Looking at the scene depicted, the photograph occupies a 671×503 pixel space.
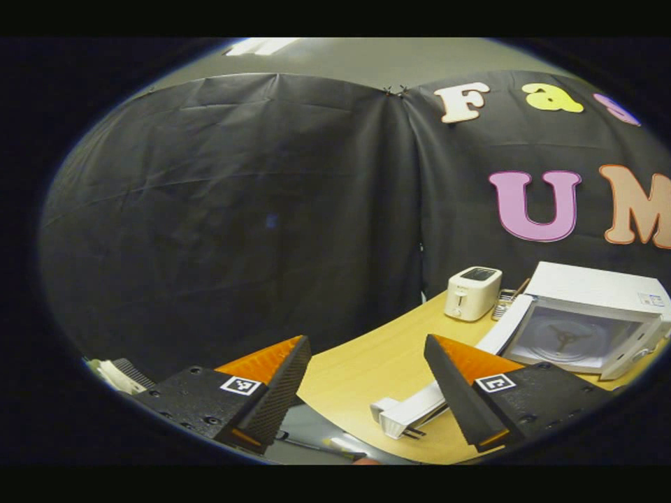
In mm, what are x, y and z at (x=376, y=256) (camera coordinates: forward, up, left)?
(812, -22, -150)

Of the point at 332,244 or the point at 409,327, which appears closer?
the point at 409,327

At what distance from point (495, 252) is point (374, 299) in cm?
49.6

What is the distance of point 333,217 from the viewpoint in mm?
722

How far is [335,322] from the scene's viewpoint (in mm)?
769

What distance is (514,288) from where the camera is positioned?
0.575 meters

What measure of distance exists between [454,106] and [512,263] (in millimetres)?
717

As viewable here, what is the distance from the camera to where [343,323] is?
2.573ft

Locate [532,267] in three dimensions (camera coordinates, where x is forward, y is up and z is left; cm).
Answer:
(51.3, -5.8, -63.0)

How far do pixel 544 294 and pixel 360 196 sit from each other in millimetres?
641

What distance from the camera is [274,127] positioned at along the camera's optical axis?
58.7cm

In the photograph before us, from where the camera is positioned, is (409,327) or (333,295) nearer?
(409,327)

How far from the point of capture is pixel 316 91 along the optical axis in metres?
0.616

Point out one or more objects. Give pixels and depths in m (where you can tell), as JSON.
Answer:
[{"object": "white toaster", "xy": [472, 293], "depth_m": 0.529}, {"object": "small utensil holder", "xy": [502, 304], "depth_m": 0.536}, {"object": "open microwave", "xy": [584, 328]}]

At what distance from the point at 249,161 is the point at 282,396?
0.667 meters

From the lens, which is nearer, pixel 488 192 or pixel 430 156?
pixel 488 192

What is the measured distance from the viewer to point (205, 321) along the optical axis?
0.573 meters

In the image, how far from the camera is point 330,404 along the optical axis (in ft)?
1.119
